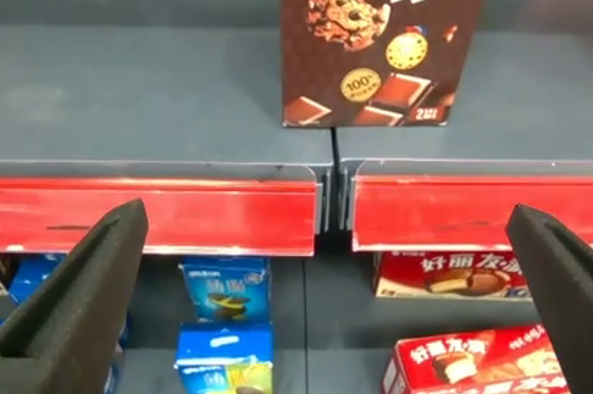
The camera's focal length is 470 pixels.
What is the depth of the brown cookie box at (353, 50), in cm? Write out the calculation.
Actual size ≈ 8.8 cm
Endpoints: (281, 50), (468, 50)
Apparent size = 468 - 281 = 187 px
Distance from the camera = focal length * actual size / apparent size = 470 * 8.8 / 187 = 22.1 cm
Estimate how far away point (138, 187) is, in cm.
23.8
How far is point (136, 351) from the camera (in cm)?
60.2
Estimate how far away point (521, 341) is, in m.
0.495
